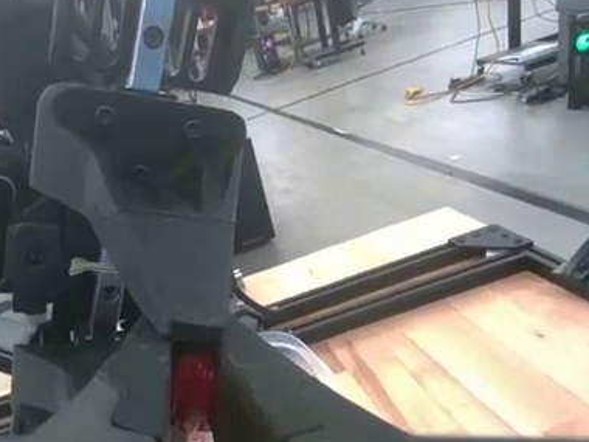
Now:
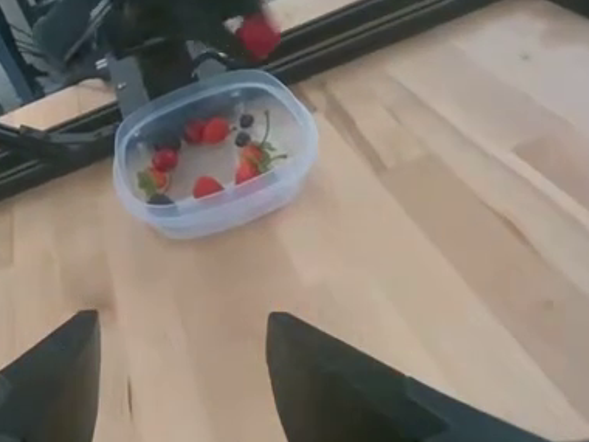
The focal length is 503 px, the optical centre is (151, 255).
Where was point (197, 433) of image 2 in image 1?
out of view
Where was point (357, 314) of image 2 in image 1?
out of view
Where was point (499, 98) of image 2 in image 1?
[521, 375]
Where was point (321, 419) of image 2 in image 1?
on the gripper
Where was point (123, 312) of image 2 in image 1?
out of view
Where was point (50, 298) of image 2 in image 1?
out of view
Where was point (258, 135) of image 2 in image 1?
hidden
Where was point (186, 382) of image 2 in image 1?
out of view
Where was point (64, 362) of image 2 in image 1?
on the gripper
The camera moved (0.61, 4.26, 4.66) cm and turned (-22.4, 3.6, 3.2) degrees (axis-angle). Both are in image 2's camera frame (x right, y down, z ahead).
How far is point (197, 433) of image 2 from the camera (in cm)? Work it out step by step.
Same point in image 1: out of view, so can't triangulate
Estimated depth ~ 32.7 cm
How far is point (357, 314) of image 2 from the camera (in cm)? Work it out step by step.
Same point in image 1: out of view, so can't triangulate
Estimated depth ~ 34.5 cm
